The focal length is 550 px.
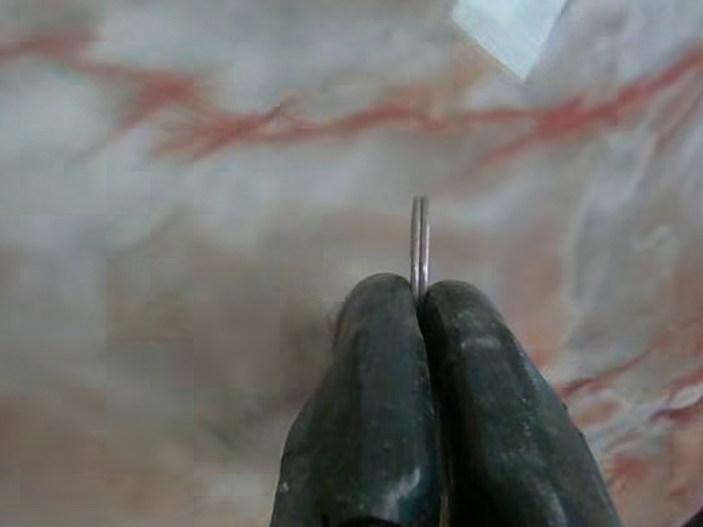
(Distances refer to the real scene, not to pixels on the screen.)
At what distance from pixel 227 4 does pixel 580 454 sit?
11.0 centimetres

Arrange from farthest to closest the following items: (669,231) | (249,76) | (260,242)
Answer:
1. (669,231)
2. (260,242)
3. (249,76)

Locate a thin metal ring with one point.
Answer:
[418, 241]

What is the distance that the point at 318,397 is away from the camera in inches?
2.62

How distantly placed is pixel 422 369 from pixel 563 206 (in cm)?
13.7

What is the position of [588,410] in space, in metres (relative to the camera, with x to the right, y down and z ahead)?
(0.122, 0.076, 0.276)

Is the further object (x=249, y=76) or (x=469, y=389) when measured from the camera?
(x=249, y=76)

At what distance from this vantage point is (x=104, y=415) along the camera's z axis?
173mm

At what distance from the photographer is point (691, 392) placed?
30.2cm

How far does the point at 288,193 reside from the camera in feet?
0.486

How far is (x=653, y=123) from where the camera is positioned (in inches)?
6.94

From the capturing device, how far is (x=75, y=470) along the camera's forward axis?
18.3 cm

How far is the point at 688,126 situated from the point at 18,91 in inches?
7.74

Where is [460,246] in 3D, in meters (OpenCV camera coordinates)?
(0.036, -0.006, 0.180)

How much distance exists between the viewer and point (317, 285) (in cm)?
16.8

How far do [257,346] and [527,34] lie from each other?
0.121 meters

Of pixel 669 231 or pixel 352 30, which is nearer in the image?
pixel 352 30

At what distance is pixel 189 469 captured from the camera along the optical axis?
0.656 ft
